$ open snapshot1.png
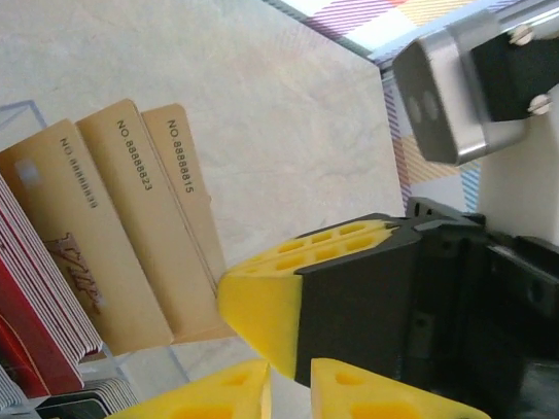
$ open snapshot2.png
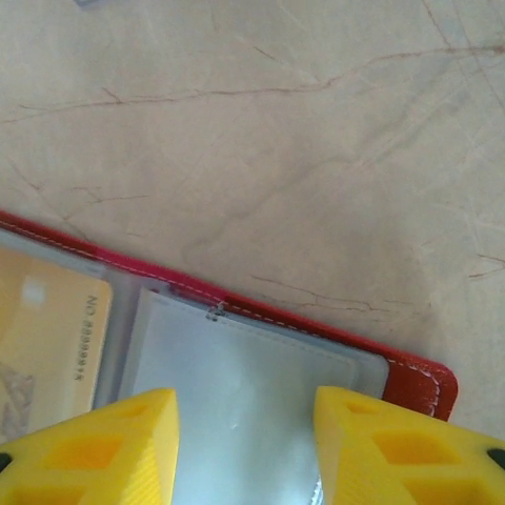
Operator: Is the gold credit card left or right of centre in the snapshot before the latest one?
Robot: Left
